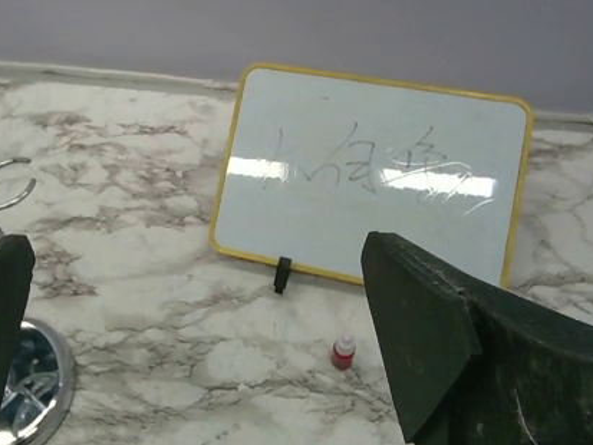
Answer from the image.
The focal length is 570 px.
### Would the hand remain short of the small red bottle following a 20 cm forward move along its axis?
no

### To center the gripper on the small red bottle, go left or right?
Right for the small red bottle.

